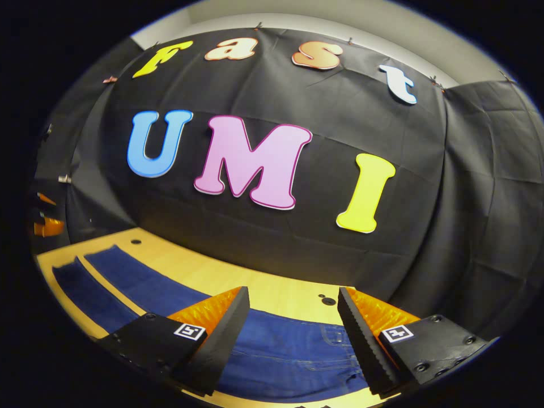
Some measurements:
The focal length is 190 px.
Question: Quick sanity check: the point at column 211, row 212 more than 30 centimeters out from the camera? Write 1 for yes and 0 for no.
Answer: 1

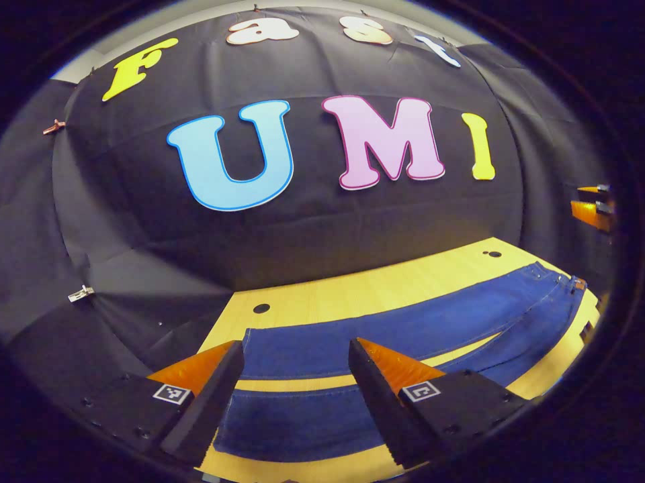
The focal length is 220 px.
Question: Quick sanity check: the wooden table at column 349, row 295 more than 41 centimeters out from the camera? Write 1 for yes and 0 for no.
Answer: 1

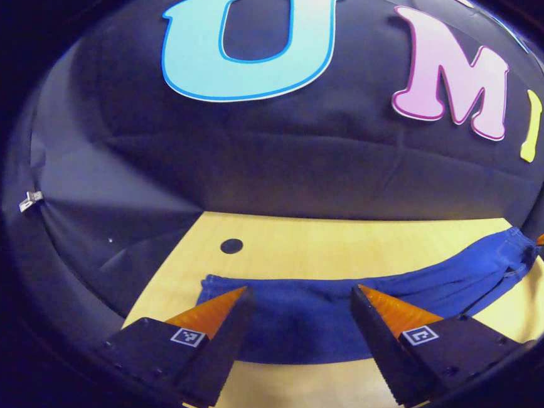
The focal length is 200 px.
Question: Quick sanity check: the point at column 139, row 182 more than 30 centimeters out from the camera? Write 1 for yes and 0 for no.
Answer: 1

